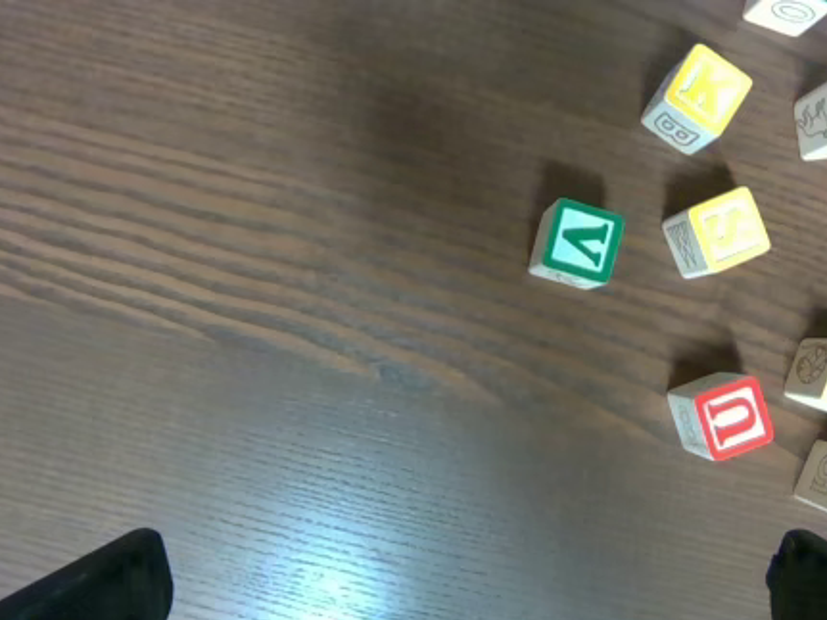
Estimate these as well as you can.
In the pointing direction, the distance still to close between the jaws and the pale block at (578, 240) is 184mm.
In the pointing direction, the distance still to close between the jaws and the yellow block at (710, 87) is 216mm.
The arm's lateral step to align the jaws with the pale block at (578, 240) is 48mm right.
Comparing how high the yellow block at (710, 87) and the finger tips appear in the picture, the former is higher.
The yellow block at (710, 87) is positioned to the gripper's right.
